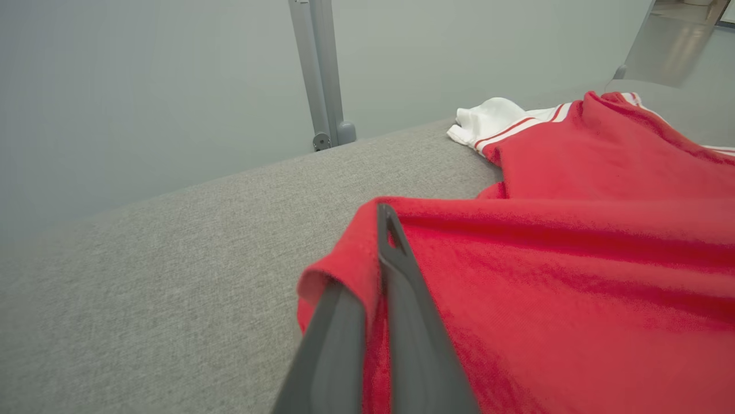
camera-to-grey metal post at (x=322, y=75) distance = 532 mm
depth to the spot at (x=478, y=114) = 291 mm
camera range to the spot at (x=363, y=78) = 569 mm
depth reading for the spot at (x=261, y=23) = 436 mm
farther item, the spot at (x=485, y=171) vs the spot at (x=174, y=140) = the spot at (x=174, y=140)
